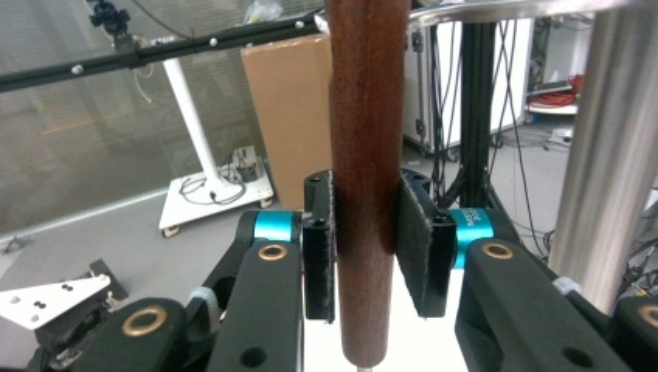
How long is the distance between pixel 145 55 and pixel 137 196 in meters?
1.828

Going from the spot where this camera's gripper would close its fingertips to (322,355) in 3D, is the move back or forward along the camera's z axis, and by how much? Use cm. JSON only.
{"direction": "forward", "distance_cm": 31.9}

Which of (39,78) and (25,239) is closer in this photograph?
(39,78)

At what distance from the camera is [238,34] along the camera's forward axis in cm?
94.0

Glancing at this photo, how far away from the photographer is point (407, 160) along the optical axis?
93.57 inches

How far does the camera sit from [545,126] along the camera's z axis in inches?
99.04

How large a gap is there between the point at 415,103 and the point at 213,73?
132.1 cm

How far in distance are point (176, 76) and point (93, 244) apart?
44.64 inches

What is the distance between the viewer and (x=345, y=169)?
3.66 inches

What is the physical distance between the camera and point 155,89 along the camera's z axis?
7.143 ft

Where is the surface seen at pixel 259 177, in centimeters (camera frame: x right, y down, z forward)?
(-45.8, -5.3, 225.3)

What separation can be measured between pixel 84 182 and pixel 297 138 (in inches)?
61.09

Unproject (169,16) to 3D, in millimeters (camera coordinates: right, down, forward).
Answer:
(-901, -962, 1902)

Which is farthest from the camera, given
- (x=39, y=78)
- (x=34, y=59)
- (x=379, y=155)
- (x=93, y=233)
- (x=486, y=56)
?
(x=93, y=233)

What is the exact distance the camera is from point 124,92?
7.004ft

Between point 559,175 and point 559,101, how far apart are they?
90.9 centimetres

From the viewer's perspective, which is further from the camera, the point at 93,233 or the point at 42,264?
the point at 93,233

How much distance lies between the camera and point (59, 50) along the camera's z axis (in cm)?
187.2

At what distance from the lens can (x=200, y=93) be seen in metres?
2.209

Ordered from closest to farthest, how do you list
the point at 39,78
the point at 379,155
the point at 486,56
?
the point at 379,155 → the point at 39,78 → the point at 486,56

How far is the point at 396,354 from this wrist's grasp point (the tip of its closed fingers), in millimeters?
376

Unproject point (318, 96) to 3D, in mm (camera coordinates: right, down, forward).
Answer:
(-52, -472, 1797)

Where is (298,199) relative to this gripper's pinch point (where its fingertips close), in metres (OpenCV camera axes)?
(-0.193, 0.078, 1.969)

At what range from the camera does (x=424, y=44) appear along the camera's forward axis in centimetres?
189.8

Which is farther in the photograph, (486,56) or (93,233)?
(93,233)

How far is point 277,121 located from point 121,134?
3.799ft

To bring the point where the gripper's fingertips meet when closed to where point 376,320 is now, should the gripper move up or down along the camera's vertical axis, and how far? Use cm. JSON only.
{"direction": "down", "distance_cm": 4.6}
